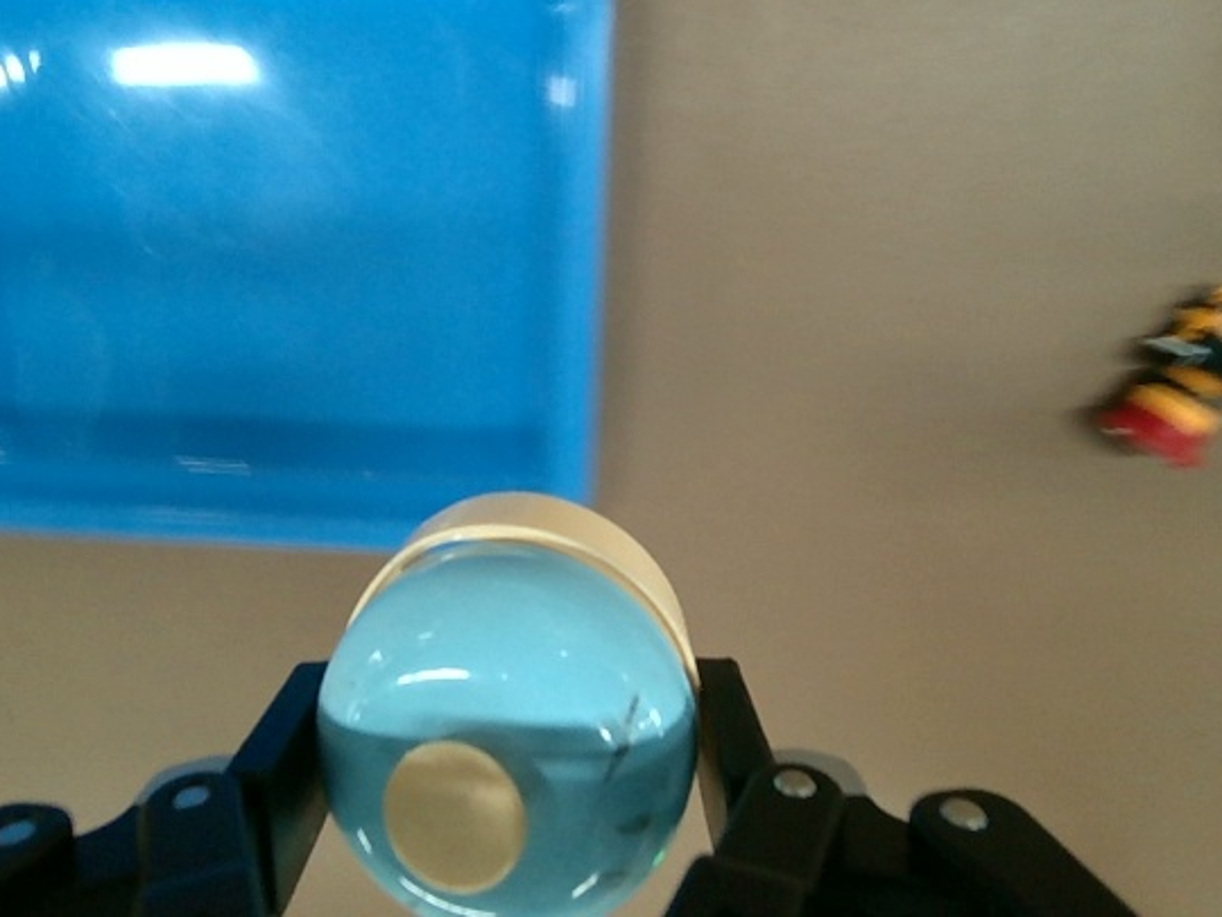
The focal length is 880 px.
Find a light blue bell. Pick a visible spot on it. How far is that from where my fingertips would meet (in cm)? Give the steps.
Where the fingertips would meet: pixel (515, 696), depth ~ 16.4 cm
Light blue bell: pixel (505, 736), depth ~ 11.6 cm
Ahead = object depth - fingertip depth = 11.6 - 16.4 = -4.8 cm
Right of the fingertips ~ 0.2 cm
Down from the fingertips ~ -1.2 cm
Total distance = sqrt(ahead**2 + right**2 + down**2) = sqrt((-4.8)**2 + 0.2**2 + (-1.2)**2) = 5.0 cm
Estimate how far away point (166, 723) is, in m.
0.46
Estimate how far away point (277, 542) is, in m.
0.40
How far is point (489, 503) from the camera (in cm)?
15.2
